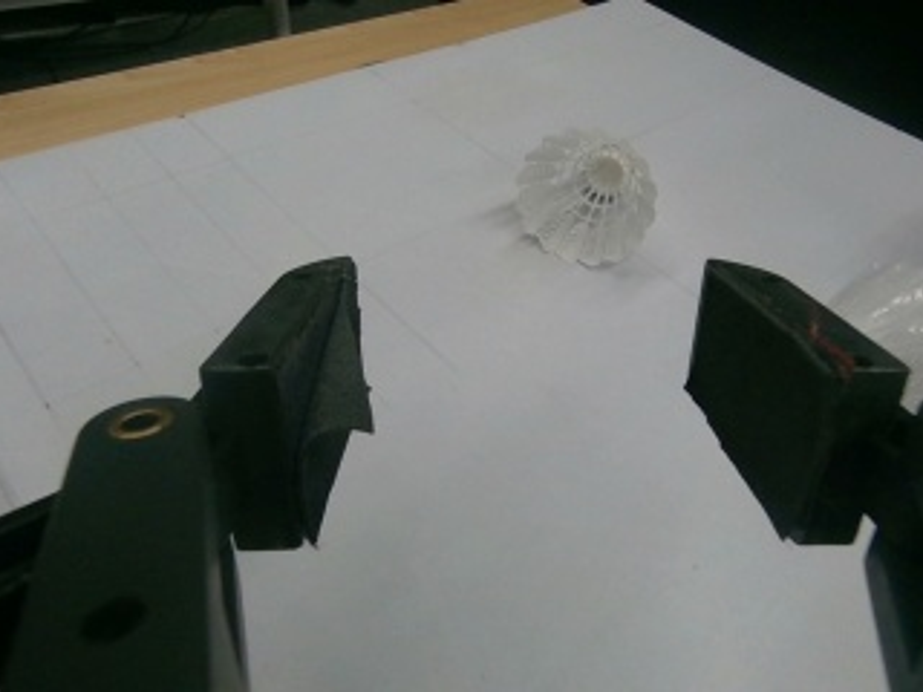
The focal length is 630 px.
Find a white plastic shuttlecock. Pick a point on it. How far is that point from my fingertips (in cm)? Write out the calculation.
Where the fingertips would meet: pixel (524, 319), depth ≈ 10.8 cm
White plastic shuttlecock: pixel (586, 194), depth ≈ 29.3 cm
Ahead = object depth - fingertip depth = 29.3 - 10.8 = 18.5 cm
Right of the fingertips ≈ 3.7 cm
Down from the fingertips ≈ -6.6 cm
Straight-line distance = √(ahead² + right² + down²) = √(18.5² + 3.7² + (-6.6)²) = 20.0 cm
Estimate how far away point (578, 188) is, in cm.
29.2
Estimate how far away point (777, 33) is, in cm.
55.3
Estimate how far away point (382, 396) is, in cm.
23.1
